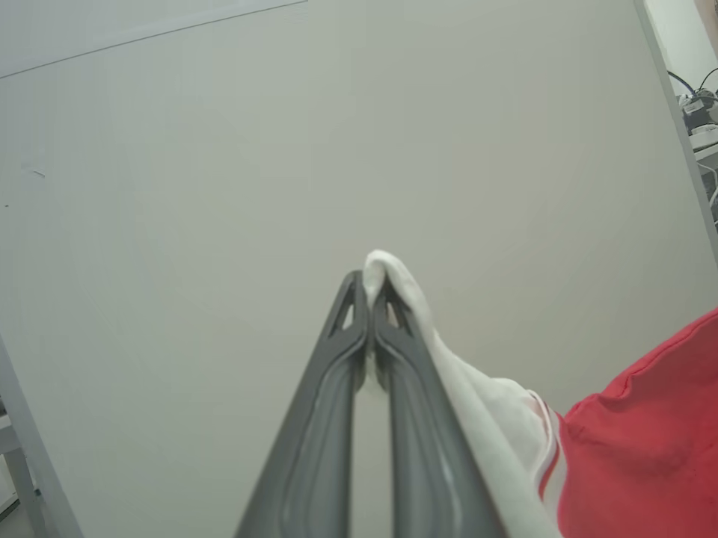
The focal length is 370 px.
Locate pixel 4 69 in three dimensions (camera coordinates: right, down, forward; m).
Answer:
(-0.513, -0.288, 0.487)

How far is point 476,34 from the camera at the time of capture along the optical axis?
572 mm

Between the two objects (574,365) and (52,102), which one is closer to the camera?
(52,102)

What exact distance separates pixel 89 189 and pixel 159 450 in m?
0.391

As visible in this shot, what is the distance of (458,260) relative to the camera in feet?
1.885

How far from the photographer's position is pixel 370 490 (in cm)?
55.4

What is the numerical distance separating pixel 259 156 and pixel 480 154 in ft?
1.129

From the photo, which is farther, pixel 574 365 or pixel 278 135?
pixel 574 365

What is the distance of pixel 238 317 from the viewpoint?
53.6cm

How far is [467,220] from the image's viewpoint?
575 mm

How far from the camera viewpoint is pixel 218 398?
0.533 m

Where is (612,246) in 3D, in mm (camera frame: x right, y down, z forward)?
(428, -39, 610)

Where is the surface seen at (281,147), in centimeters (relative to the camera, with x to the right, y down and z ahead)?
(-11.5, -18.3, 53.9)

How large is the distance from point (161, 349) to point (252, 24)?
504mm

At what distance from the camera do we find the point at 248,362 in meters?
0.538

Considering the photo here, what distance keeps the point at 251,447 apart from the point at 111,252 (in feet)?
1.147

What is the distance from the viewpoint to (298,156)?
542mm

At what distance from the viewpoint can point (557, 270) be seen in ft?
1.963

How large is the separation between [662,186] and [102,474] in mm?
1000

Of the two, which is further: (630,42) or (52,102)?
(630,42)

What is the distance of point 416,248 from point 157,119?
432mm
